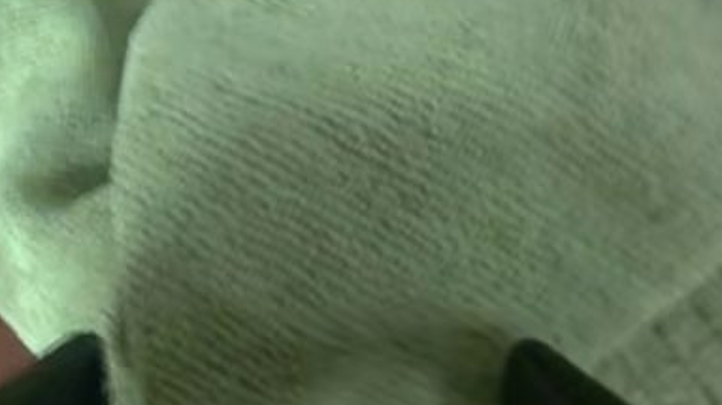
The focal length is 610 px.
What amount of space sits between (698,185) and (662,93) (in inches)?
0.59

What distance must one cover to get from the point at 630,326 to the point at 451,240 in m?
0.031

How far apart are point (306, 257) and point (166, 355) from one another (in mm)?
26

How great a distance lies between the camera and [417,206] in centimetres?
9.3

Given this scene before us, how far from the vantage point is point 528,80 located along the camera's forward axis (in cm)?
9.5

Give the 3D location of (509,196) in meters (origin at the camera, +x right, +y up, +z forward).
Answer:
(0.022, 0.001, 0.094)

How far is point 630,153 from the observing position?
9.5 cm

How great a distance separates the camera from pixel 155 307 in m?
0.091

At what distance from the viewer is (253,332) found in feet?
0.301

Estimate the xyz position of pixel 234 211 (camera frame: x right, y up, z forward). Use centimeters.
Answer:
(-1.9, -0.1, 9.2)

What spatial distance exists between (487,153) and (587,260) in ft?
0.072

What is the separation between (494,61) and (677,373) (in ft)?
0.187

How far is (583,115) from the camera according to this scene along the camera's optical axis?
0.095 meters

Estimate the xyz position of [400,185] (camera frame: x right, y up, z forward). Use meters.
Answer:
(0.006, 0.003, 0.093)

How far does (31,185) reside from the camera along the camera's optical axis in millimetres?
117

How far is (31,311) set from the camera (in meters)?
0.112

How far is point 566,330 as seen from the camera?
97 millimetres

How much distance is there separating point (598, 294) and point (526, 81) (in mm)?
34
